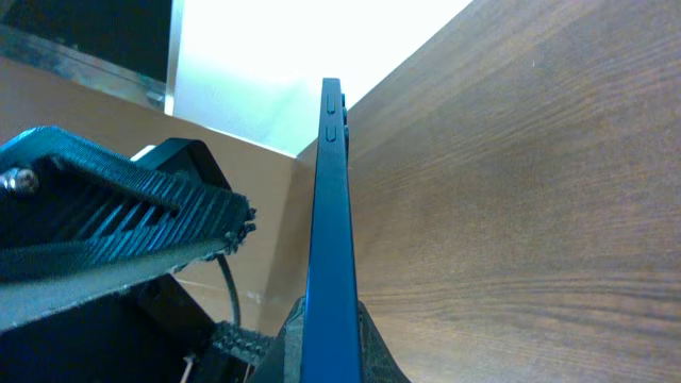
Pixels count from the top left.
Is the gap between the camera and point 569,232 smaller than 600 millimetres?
Yes
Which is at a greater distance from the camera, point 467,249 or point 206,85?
Point 206,85
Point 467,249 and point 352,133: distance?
Roughly 415 millimetres
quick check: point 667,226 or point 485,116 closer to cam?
Point 667,226
